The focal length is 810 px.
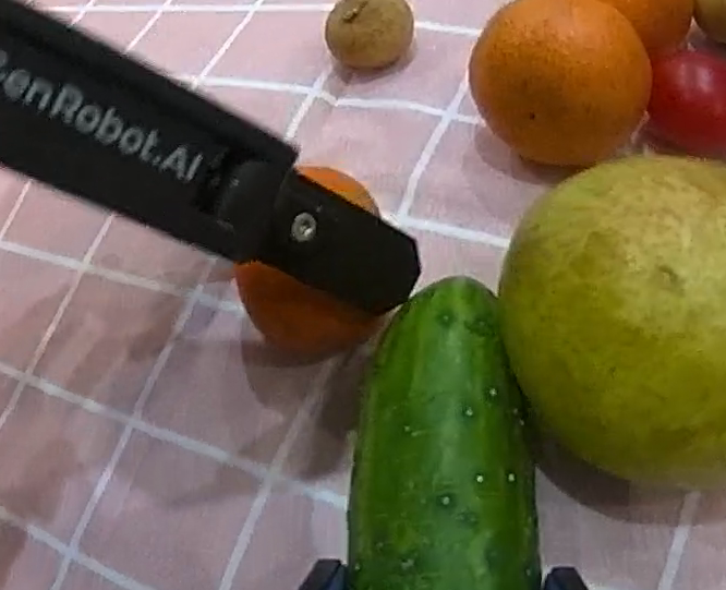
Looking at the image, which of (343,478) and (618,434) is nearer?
(618,434)

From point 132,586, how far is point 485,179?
141 millimetres

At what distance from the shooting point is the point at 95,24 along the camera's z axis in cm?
32.1

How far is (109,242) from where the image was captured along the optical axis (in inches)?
9.81

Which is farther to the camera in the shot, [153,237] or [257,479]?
[153,237]

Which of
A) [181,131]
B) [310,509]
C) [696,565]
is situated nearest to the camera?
[181,131]

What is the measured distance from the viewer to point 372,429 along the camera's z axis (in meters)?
0.138

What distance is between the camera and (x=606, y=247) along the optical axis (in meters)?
0.134

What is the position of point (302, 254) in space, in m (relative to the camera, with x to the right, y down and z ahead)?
(-0.010, -0.007, 0.137)

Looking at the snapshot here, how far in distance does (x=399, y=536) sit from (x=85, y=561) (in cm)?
11.2

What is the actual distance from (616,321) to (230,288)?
0.123 metres

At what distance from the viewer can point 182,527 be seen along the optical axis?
193mm

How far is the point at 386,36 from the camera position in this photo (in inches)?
9.53

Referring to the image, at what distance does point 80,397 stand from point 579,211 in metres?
0.150

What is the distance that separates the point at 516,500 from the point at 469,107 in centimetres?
14.2

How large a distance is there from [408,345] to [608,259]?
0.038 m

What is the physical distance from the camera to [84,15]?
1.077 feet

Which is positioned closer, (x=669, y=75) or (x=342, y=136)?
(x=669, y=75)

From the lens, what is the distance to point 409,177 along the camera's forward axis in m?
0.229

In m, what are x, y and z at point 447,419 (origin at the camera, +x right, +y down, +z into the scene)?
(0.014, 0.020, 0.131)

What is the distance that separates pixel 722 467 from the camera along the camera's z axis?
5.13 inches

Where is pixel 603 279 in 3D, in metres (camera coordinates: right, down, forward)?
(0.040, -0.003, 0.133)

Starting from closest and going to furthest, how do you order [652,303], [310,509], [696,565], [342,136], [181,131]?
[181,131] < [652,303] < [696,565] < [310,509] < [342,136]
